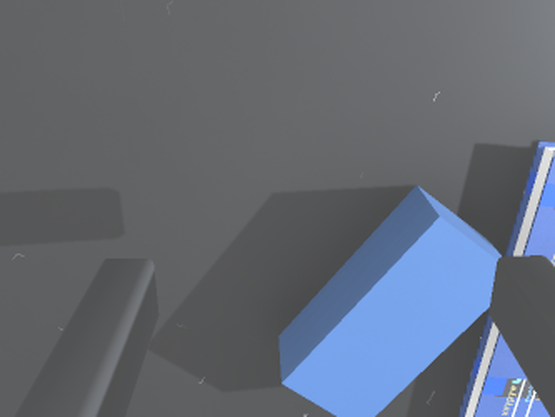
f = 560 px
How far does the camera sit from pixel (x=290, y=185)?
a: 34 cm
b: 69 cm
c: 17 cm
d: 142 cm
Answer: c: 17 cm
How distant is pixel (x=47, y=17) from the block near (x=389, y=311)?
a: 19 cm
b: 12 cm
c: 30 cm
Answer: b: 12 cm
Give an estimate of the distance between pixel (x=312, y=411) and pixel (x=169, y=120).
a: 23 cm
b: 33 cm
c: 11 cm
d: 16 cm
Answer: c: 11 cm
